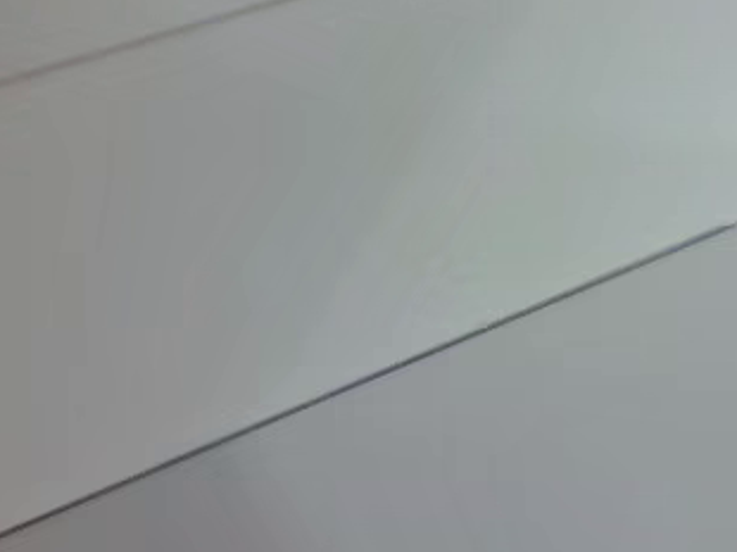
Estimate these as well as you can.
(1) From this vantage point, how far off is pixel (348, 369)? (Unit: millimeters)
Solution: 982 mm
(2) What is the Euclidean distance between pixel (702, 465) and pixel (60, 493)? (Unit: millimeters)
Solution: 431 mm
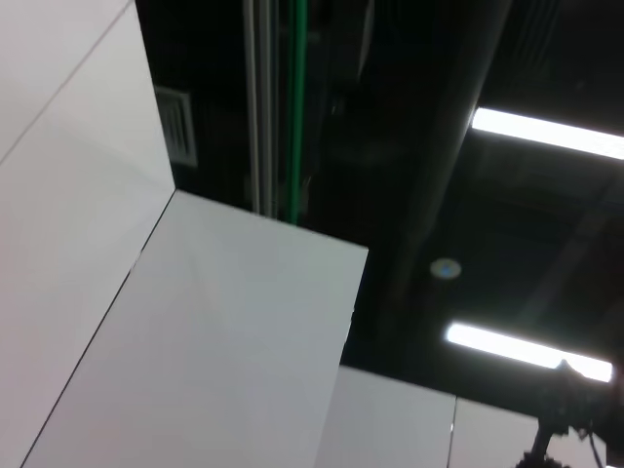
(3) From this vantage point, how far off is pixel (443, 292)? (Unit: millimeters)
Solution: 3940 mm
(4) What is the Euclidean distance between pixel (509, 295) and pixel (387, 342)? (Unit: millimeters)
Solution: 929 mm
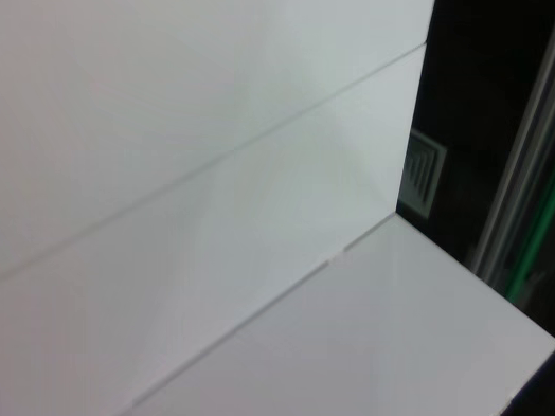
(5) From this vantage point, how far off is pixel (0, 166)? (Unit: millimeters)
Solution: 619 mm
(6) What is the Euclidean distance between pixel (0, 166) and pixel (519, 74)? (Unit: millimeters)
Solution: 2388 mm
